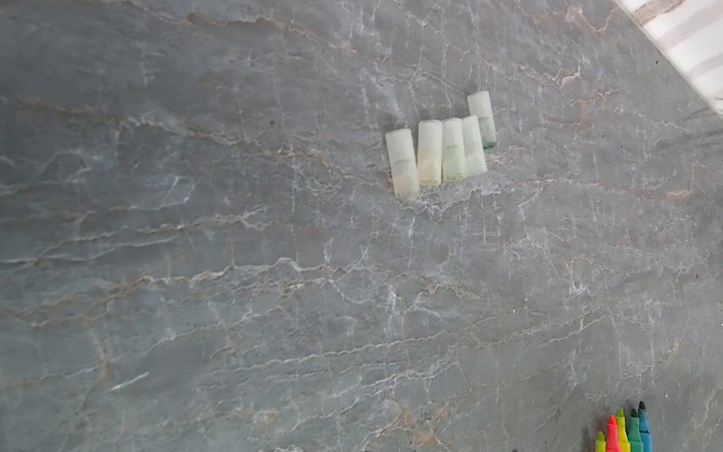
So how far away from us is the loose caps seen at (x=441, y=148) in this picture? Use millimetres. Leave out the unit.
249
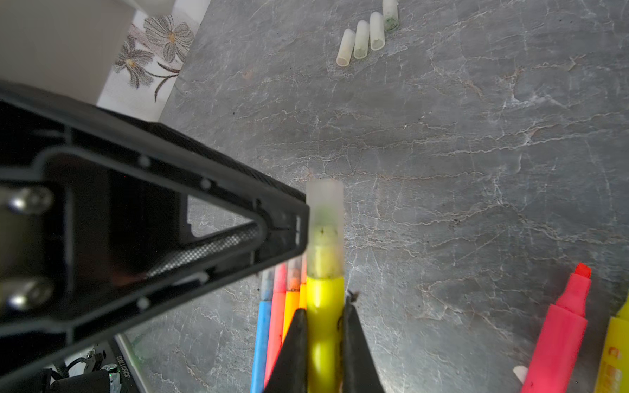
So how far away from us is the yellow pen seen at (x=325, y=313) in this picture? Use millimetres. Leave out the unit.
86
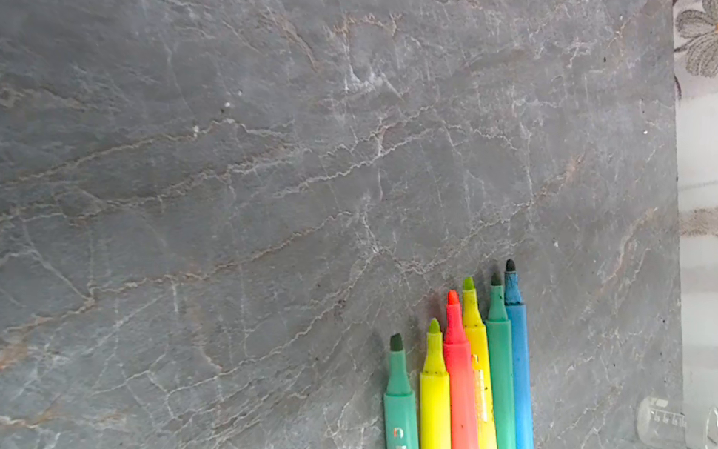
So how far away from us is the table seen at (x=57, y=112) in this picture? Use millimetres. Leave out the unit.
157
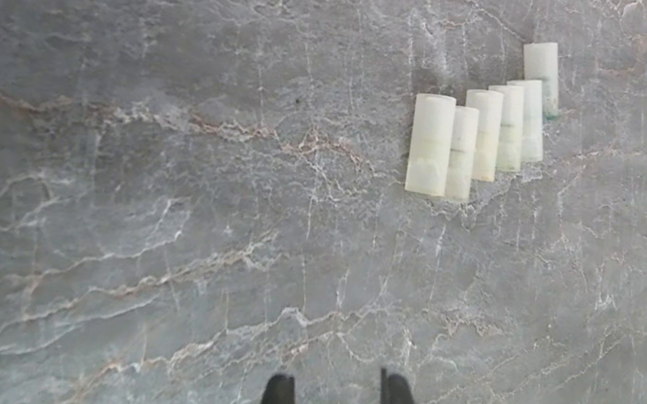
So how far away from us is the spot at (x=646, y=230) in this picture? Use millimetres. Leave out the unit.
372
